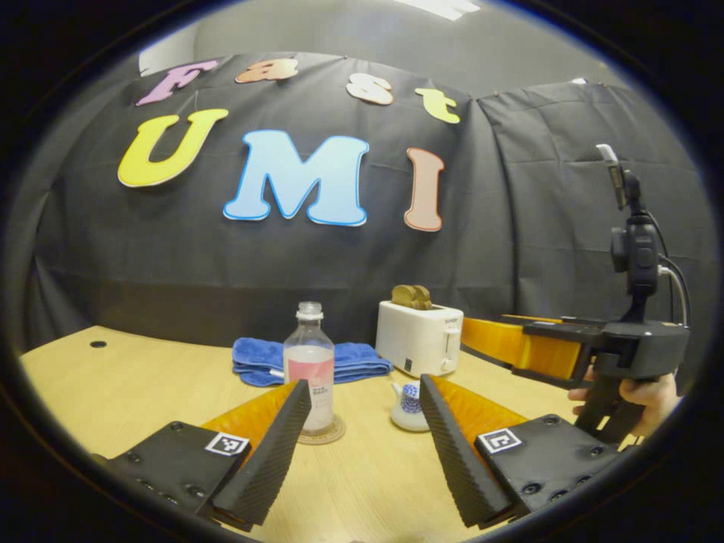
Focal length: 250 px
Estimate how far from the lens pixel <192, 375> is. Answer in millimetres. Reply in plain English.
Looks like 366 millimetres.
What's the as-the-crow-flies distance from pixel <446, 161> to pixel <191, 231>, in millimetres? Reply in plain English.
Just about 886 millimetres.
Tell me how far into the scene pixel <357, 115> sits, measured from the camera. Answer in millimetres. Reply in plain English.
About 674 millimetres.
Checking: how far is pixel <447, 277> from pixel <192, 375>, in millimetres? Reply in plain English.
~783 millimetres
